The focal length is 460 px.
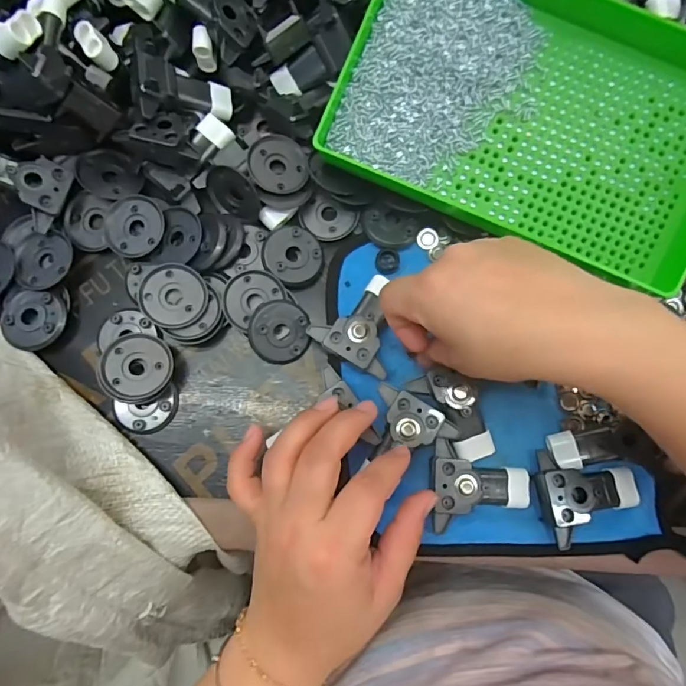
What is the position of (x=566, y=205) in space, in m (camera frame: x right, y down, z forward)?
(0.148, -0.091, 0.303)

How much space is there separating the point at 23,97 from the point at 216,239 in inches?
5.10

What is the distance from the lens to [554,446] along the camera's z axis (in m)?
0.296

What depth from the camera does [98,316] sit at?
1.042 ft

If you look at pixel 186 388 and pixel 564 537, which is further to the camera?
pixel 186 388

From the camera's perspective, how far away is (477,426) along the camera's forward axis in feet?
0.978

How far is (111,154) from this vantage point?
322mm

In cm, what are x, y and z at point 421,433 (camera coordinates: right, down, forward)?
(4.8, 5.5, 28.1)

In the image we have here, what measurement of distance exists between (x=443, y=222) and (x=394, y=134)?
66 mm

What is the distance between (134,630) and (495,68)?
0.439 meters

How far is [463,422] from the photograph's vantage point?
0.966 feet

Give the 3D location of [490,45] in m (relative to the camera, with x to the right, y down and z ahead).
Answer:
(0.094, -0.190, 0.293)

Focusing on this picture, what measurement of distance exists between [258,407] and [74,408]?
115mm

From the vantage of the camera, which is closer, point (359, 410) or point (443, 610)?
point (359, 410)

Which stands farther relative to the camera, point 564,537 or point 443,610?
point 443,610

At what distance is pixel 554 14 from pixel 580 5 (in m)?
0.015

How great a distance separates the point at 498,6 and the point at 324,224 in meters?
0.173

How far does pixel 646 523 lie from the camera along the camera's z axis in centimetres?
29.3

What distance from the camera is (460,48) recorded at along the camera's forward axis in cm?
29.1

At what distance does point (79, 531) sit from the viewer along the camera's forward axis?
10.05 inches

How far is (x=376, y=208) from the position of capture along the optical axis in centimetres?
31.9
